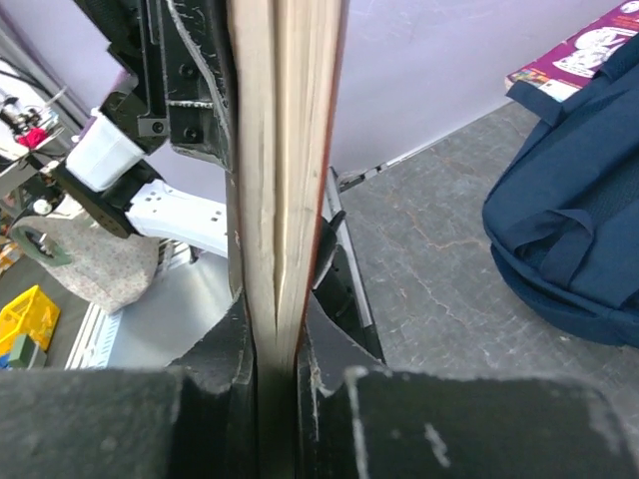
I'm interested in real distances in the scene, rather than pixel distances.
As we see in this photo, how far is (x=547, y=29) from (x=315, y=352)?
2.480ft

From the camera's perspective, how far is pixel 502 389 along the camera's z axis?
0.035 metres

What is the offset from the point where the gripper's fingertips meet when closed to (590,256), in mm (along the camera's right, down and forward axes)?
(219, -4, 195)

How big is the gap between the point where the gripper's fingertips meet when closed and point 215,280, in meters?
0.596

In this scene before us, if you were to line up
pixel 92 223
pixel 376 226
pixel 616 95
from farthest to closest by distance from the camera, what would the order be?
pixel 92 223 → pixel 376 226 → pixel 616 95

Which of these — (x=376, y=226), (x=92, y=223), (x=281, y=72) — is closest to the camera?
(x=281, y=72)

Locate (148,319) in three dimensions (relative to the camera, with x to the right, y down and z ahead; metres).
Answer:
(-0.305, 0.143, 0.741)

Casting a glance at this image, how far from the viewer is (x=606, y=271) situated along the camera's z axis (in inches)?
12.98

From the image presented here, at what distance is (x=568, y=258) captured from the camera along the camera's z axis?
0.351 meters

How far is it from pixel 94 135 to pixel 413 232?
396mm

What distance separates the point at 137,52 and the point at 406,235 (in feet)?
1.297

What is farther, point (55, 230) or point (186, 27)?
point (55, 230)

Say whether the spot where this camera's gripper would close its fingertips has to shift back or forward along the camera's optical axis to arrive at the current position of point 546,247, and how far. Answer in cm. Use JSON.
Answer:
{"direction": "forward", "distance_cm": 24.1}

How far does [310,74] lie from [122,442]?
63 millimetres

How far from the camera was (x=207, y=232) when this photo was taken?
1.596 ft

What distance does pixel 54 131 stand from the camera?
66.6cm

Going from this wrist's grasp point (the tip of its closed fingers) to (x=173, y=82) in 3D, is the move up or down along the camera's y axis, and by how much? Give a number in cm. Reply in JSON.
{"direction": "up", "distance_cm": 9.2}

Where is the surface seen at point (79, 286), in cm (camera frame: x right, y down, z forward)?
(-43.5, 8.6, 74.4)

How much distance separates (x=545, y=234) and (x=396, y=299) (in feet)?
0.594

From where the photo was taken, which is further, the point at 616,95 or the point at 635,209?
the point at 616,95

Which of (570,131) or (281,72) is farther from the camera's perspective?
(570,131)

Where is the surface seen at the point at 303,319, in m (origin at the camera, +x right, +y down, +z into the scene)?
(-0.004, 0.018, 0.096)

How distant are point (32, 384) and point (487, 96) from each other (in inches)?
30.94

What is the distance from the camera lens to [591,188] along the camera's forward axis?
1.342ft

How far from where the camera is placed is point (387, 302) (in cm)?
51.8

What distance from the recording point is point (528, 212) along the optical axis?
0.413 metres

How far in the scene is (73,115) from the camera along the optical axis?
0.658m
